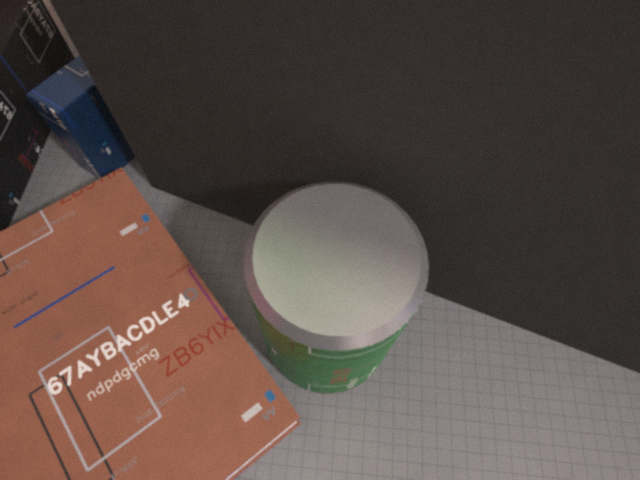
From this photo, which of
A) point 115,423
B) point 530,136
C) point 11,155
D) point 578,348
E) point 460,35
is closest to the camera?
point 460,35

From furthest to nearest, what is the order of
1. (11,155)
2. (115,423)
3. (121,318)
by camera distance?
(11,155) → (121,318) → (115,423)

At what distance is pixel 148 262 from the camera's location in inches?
9.93

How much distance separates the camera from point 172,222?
304mm

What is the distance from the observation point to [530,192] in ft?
0.57

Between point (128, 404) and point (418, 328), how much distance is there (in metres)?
0.17

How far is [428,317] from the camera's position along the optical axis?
0.28 meters

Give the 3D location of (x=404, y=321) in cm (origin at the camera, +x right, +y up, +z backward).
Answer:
(3.1, -3.0, -16.5)

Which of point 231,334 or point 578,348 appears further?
point 578,348

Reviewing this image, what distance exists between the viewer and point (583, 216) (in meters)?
0.17

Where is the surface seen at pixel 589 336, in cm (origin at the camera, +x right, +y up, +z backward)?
(15.3, -5.5, -25.1)

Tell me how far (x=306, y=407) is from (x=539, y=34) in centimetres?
21.0

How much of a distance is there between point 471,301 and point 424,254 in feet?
0.37

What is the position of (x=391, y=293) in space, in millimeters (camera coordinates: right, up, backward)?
(27, -20, -167)

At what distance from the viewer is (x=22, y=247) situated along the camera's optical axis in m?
0.26

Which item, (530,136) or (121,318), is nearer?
(530,136)

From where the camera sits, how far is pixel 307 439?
0.798ft

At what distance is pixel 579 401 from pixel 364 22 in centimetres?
24.1

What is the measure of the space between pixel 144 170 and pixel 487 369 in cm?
25.3

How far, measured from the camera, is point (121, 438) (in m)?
0.21

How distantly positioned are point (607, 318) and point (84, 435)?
26.6cm

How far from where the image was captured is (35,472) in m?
0.20

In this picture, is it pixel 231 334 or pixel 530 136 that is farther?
pixel 231 334
